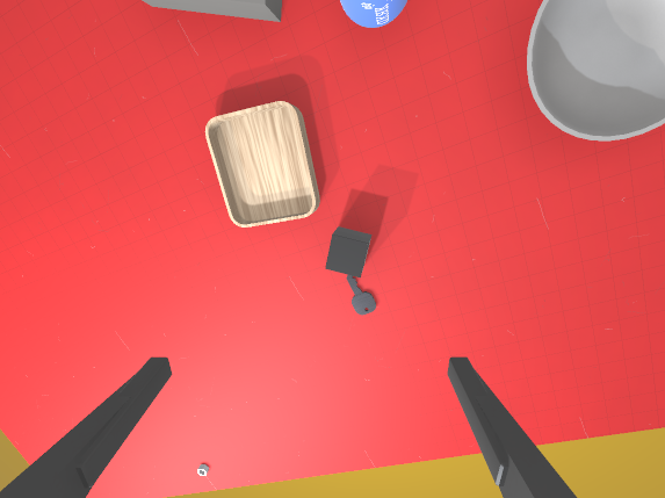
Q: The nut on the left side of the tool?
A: Yes.
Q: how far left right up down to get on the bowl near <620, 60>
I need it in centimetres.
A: Move 20.6 centimeters to the right and 11.5 centimeters up to align with the bowl.
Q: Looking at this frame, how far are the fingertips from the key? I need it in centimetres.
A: 22.4 centimeters in a straight line.
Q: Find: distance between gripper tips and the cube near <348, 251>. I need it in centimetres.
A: 18.4 centimeters, roughly.
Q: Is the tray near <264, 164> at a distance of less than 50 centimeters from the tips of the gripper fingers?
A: Yes.
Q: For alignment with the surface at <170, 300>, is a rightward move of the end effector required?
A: No.
